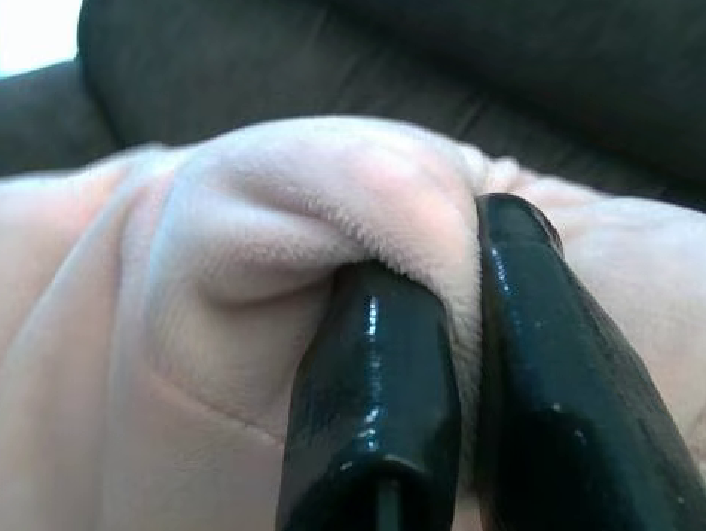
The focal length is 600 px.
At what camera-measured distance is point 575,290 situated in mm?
69

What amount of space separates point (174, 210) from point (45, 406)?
4.3 cm

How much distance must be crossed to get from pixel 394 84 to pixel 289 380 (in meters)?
0.47

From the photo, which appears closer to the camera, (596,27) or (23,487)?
(23,487)

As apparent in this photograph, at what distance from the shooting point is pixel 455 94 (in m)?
0.50

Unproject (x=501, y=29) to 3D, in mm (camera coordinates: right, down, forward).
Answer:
(112, -179, 446)

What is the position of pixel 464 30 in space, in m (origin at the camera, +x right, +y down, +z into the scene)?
(0.087, -0.184, 0.461)

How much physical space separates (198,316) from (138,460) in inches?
0.94

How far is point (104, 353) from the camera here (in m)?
0.09

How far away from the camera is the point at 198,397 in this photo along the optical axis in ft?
0.26

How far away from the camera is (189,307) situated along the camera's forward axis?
0.08m

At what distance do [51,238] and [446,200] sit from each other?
79mm

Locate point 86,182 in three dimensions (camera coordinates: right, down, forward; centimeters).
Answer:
(-5.4, -1.7, 11.8)

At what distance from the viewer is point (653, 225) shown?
8.2cm

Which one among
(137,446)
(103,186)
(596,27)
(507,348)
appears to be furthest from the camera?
(596,27)

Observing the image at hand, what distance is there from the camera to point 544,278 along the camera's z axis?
68 mm

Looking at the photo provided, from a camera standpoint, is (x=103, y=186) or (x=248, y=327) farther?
(x=103, y=186)

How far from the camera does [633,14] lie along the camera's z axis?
1.335 feet

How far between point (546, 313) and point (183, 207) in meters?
0.05

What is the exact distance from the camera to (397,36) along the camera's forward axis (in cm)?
49.8

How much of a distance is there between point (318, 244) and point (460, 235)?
0.055 feet

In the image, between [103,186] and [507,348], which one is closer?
[507,348]

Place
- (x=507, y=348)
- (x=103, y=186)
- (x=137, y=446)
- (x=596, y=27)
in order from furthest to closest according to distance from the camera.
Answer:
1. (x=596, y=27)
2. (x=103, y=186)
3. (x=137, y=446)
4. (x=507, y=348)
